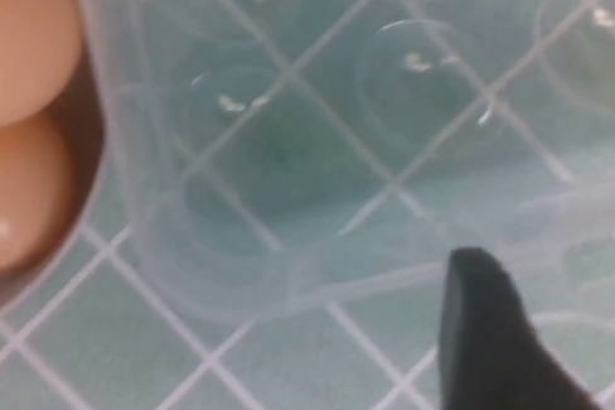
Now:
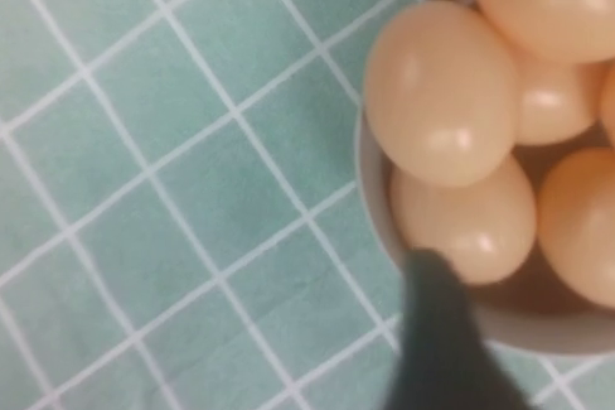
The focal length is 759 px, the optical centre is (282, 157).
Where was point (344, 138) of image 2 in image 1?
out of view
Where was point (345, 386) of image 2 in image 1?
out of view
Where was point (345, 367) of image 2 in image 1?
out of view
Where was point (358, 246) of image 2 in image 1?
out of view
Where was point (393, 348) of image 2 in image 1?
out of view
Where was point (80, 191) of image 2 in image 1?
out of view
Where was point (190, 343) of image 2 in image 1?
out of view
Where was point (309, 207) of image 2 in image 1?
out of view
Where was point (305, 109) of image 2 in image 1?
out of view
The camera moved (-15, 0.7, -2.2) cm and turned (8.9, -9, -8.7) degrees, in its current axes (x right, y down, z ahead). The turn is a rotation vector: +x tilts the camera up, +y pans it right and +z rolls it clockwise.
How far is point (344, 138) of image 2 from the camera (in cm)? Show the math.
Match in image 1: out of view, so can't triangulate
Depth by eye ≈ 28.6 cm
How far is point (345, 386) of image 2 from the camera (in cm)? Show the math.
Match in image 1: out of view, so can't triangulate
Depth by eye ≈ 27.7 cm
